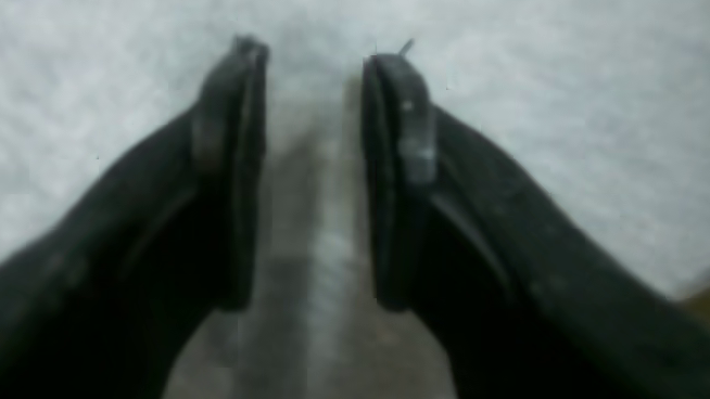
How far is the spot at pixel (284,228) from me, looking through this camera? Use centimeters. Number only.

15.1

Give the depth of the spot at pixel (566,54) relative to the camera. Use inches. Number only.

6.3

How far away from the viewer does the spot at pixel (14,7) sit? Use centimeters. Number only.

11.7

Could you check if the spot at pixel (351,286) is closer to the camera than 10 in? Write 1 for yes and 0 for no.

1

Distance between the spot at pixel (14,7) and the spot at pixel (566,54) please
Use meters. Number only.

0.136

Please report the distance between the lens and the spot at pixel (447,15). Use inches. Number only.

5.7

